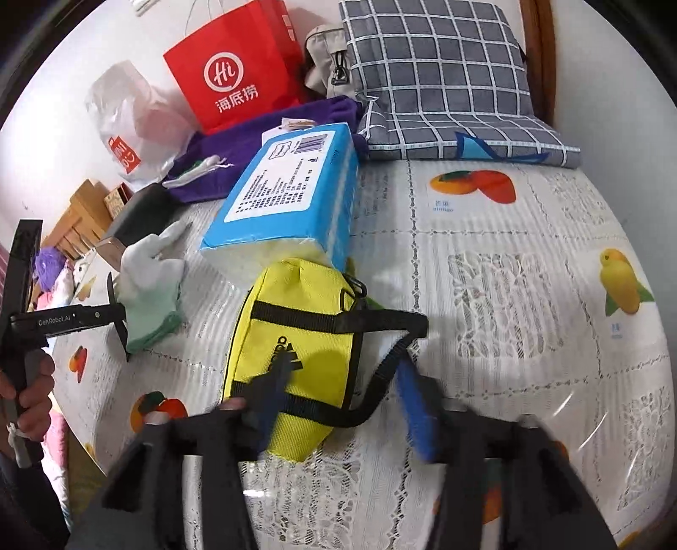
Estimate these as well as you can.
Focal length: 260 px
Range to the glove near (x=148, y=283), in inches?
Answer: 8.4
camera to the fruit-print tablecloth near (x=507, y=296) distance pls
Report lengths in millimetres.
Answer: 144
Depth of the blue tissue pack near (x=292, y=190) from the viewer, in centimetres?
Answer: 16.0
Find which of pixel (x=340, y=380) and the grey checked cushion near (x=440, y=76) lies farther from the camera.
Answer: grey checked cushion near (x=440, y=76)
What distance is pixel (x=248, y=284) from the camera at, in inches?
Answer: 7.4
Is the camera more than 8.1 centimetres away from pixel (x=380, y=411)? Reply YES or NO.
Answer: YES
